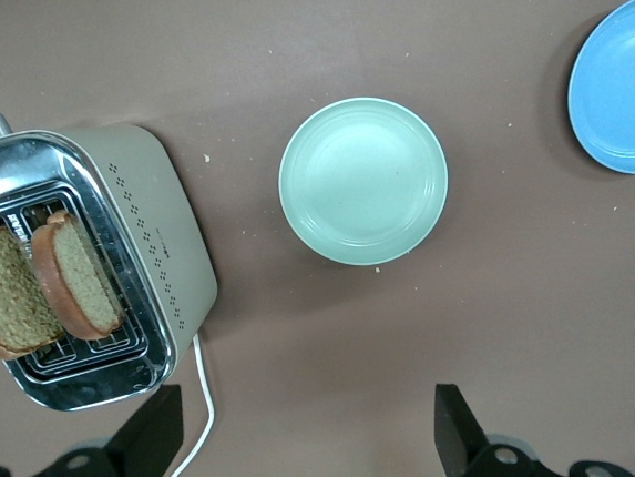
Would the toaster remain out ahead of the end effector after it moves 10 inches forward? (yes/no) Answer: No.
Along the gripper's forward direction, how far do the fingertips have left to the bread slice at (x=79, y=292) (inches)? Leave out the unit. Answer: 6.7
Operator question: how far should I jog the arm left/right and up/down to center on the toaster (inches)? Answer: left by 7.3, up by 3.6
Measure the sideways offset of the bread slice at (x=79, y=292) from the jaws. I need it in inches. Answer: left by 7.6
